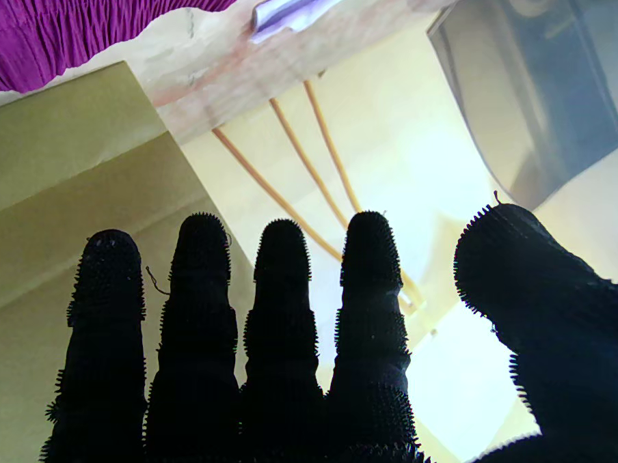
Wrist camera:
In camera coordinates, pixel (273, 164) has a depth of 55 centimeters.
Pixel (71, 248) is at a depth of 21 centimeters.
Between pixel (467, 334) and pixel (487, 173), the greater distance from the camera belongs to pixel (487, 173).
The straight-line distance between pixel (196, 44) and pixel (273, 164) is 28 centimeters.
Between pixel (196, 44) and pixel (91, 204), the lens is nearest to pixel (91, 204).
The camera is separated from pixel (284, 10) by 31 centimeters.
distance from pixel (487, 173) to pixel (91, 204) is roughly 66 centimeters
